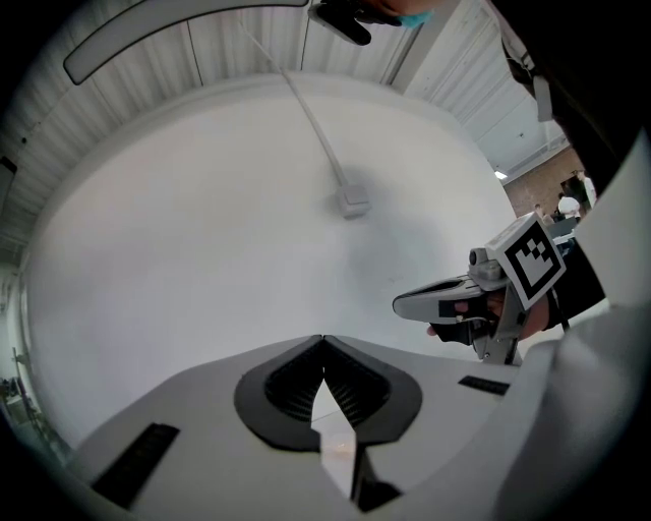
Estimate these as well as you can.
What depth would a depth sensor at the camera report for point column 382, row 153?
544 mm

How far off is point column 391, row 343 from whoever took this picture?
401 mm

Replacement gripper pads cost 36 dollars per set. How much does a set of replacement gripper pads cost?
36 dollars

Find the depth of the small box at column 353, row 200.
407 mm

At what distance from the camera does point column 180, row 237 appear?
342 mm

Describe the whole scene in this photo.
A wide fisheye view looks past the pale body and black jaws of a gripper towards a large, plain white surface. On the right, a hand holds another gripper-like device with a marker cube on it. Pale panels run along the top of the view, and a few people can be seen in the background on the right.

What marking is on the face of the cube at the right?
A black and white square fiducial pattern

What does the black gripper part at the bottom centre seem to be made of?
It looks like it is made of black rubber or flexible plastic.

